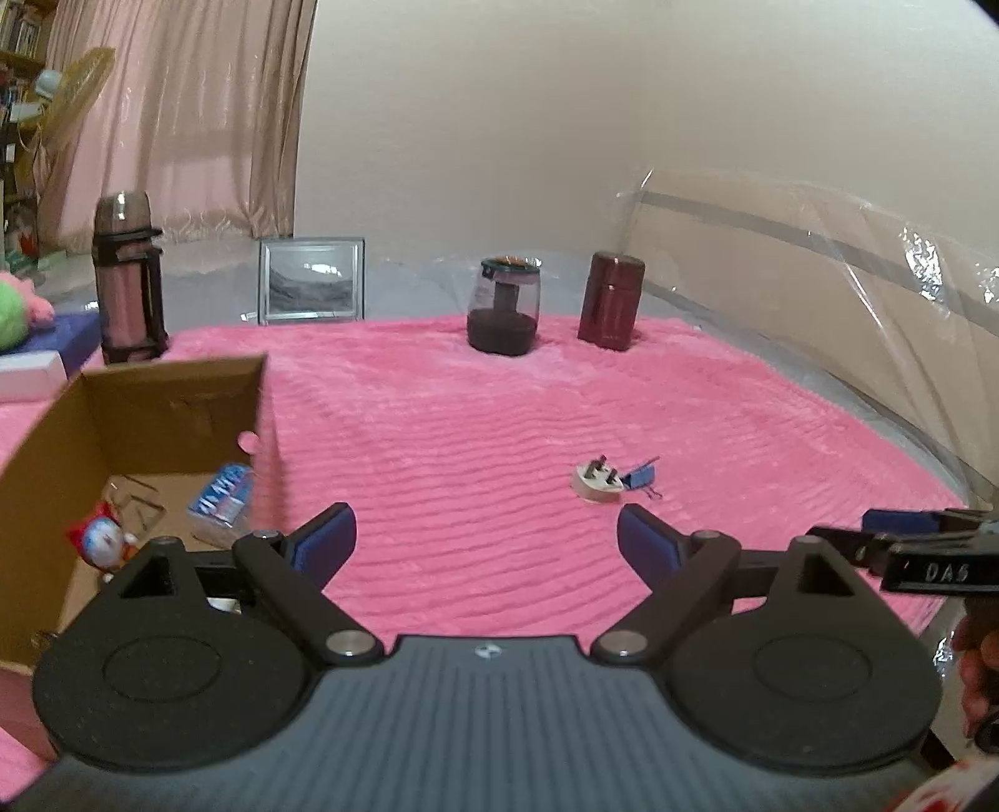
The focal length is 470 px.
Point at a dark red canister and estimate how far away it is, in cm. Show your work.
Location: (610, 300)
Edge pixels: (584, 296), (638, 306)
Span in the image = √((638 − 584)² + (306 − 296)²) = 55 px
Physical span ≈ 11.0 cm
Distance = focal length × physical span ÷ span in the image = 470 × 11.0 ÷ 55 = 94.0 cm
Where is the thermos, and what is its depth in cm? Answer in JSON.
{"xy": [127, 281], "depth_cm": 55.5}
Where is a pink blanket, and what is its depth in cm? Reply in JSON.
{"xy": [474, 400], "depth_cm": 61.8}
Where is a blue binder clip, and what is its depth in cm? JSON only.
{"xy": [643, 478], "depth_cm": 49.3}
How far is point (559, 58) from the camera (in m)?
1.323
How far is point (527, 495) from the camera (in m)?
0.457
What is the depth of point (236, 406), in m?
0.401
